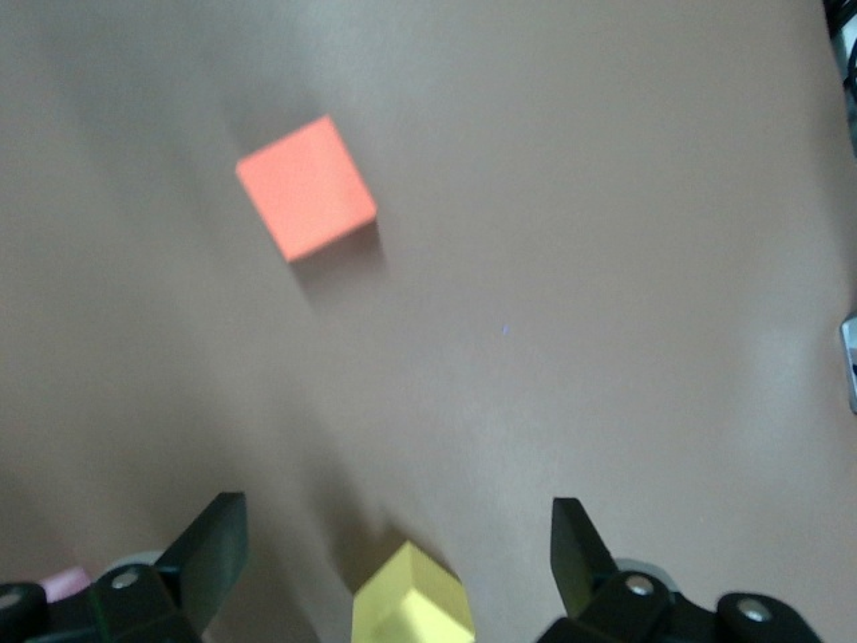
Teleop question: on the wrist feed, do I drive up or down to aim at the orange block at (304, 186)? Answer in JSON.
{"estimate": "up"}
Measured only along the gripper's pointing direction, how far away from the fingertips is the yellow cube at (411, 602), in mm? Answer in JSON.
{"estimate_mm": 165}
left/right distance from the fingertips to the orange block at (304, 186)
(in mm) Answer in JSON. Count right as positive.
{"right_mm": -63}
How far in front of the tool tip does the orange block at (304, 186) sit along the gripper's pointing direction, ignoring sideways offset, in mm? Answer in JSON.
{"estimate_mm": 143}
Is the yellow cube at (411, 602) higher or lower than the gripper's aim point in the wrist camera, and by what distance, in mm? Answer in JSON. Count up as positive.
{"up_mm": -134}
